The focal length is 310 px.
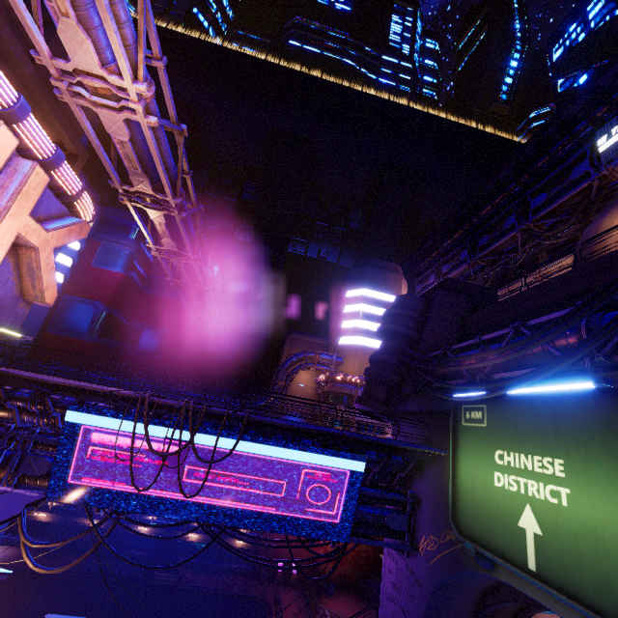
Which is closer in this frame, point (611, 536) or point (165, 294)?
point (611, 536)

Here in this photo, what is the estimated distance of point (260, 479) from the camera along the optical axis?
14828 mm

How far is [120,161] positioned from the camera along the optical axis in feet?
228

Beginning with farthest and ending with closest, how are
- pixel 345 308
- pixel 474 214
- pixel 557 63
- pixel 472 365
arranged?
pixel 557 63
pixel 345 308
pixel 474 214
pixel 472 365

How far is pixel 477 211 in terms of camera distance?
4216cm

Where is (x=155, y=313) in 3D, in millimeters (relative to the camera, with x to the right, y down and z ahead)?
(-25075, 712, 50625)

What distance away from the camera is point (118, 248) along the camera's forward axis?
148 feet

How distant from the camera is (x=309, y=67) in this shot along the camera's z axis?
247ft

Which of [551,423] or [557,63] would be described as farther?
[557,63]

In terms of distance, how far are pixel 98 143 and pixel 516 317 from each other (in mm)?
20699

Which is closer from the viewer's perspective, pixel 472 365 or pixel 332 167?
pixel 472 365

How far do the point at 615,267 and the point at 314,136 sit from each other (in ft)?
207

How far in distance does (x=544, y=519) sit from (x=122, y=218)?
55457 millimetres

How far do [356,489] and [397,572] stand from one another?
638cm

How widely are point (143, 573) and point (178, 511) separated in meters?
23.2

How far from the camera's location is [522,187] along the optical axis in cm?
3516

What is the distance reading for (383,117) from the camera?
64062 mm

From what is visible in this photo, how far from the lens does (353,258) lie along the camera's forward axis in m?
76.3

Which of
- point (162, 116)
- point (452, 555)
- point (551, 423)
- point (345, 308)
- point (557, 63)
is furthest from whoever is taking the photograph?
point (557, 63)

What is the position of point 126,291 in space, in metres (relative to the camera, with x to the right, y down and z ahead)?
(-26.96, -2.63, 45.53)

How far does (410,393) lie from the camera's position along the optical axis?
19.4 metres

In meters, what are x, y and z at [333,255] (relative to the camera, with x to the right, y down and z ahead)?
(6.06, -13.19, 76.06)

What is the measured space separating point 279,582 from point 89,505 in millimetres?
27288
